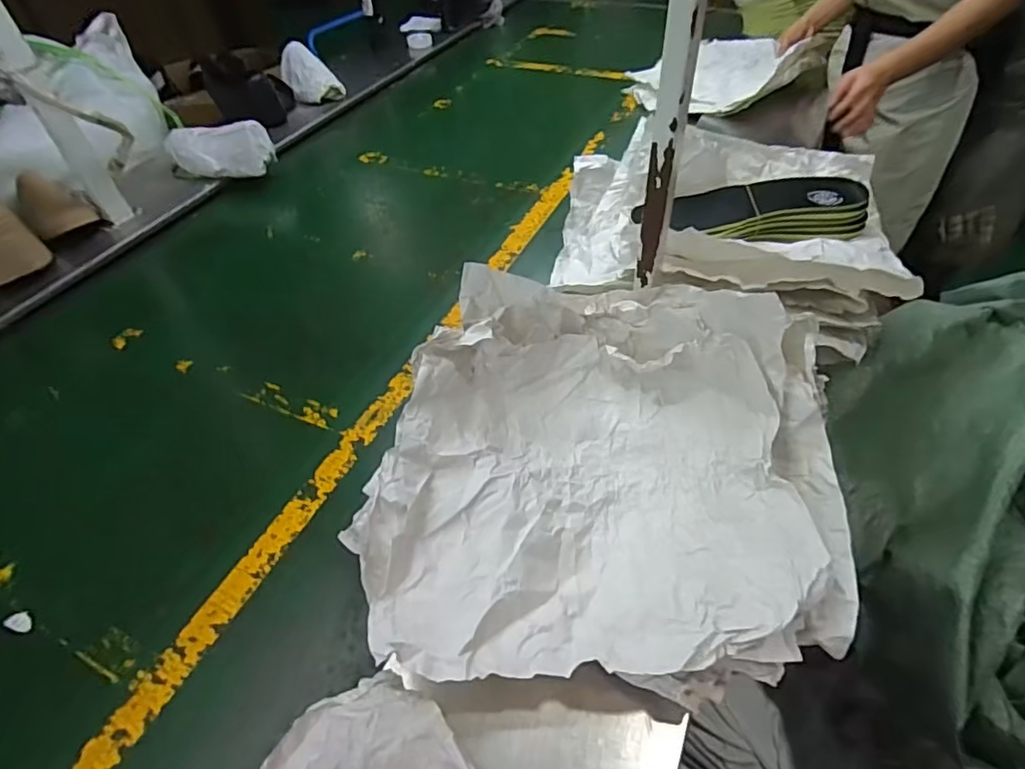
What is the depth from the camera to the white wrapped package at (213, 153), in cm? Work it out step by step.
Edge pixels: (170, 155), (274, 145)
True size across the line of sight ≈ 19.9 cm
Apparent size = √((274 − 170)² + (155 − 145)²) = 104 px
Focal length ≈ 560 px
Distance from the camera = focal length × true size / apparent size = 560 × 19.9 / 104 = 107.2 cm
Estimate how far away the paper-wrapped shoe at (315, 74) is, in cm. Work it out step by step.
Edge pixels: (286, 44), (339, 100)
True size across the line of sight ≈ 18.4 cm
Apparent size = √((339 − 286)² + (100 − 44)²) = 77 px
Distance from the camera = focal length × true size / apparent size = 560 × 18.4 / 77 = 133.8 cm
